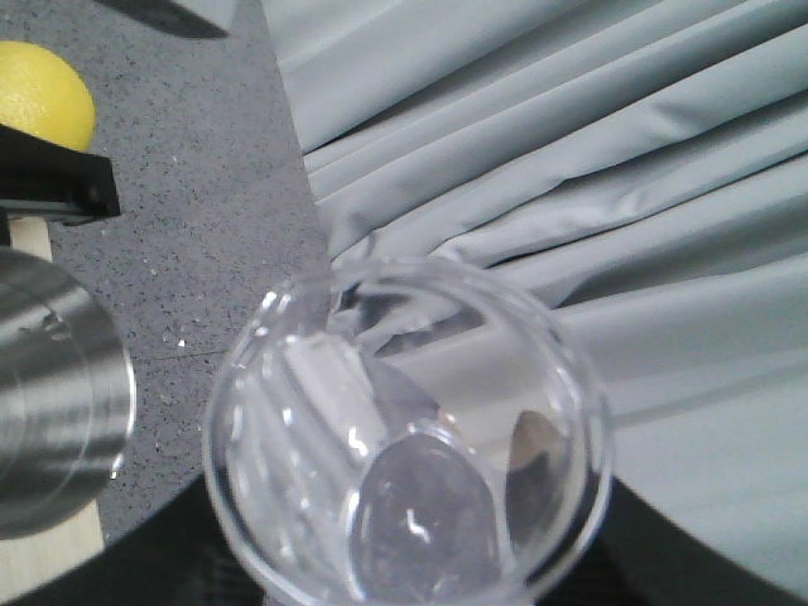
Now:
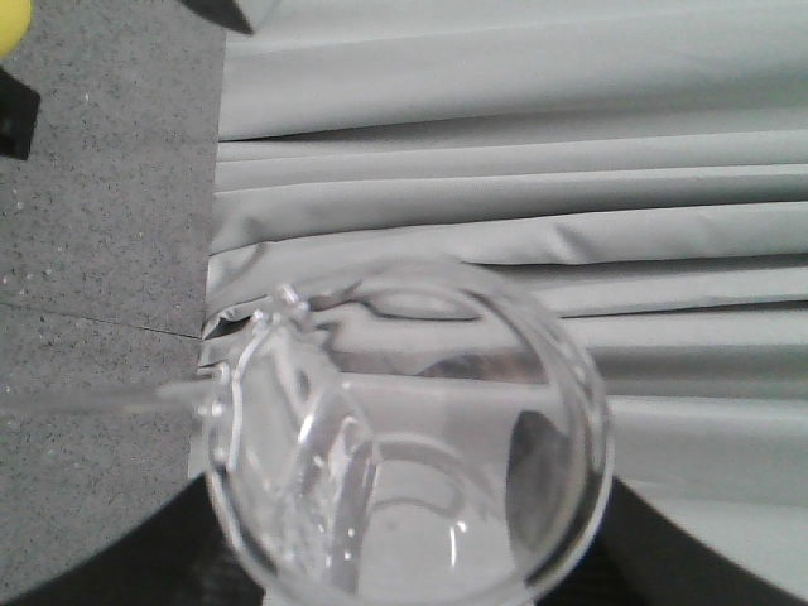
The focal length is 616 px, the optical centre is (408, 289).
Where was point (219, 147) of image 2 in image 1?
[305, 159]
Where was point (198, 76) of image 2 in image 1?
[264, 102]
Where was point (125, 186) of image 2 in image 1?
[235, 224]
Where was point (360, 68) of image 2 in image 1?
[404, 31]
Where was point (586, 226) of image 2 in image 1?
[687, 93]
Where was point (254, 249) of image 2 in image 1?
[367, 240]
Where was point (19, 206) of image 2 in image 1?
[153, 272]
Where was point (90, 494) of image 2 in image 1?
hidden
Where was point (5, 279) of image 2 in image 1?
[164, 337]
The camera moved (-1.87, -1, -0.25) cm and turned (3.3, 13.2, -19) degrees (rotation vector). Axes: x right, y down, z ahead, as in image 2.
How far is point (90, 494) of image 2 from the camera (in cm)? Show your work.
Match in image 1: hidden, so can't triangulate
Depth by eye ≈ 44.2 cm
